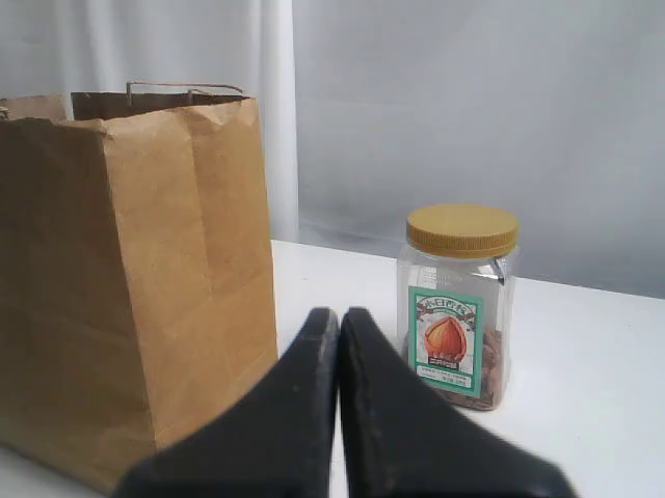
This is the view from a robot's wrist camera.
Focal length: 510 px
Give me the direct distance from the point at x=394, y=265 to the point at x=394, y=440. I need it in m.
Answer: 0.700 metres.
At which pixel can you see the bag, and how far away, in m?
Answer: x=126, y=270, 0.292 metres
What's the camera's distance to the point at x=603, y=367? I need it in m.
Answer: 0.509 metres.
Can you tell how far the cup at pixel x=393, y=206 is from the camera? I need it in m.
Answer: Can't see any cup.
